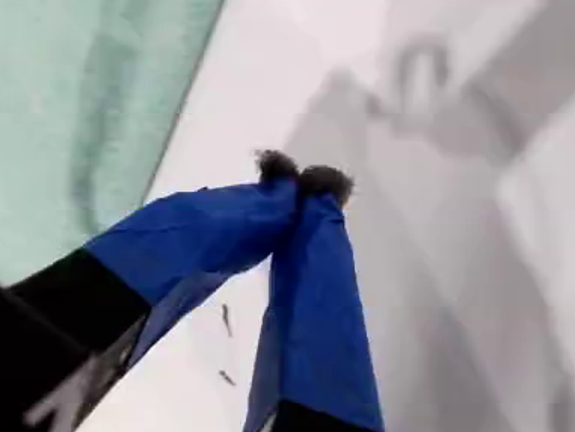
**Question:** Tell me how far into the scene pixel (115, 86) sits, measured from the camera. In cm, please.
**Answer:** 28.3

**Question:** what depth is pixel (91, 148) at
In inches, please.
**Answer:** 11.6

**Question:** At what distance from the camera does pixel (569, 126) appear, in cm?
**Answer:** 19.3

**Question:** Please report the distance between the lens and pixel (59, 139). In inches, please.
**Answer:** 12.2

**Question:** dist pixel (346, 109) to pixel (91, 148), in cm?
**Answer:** 11.5

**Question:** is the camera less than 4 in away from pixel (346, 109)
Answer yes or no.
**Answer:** No.

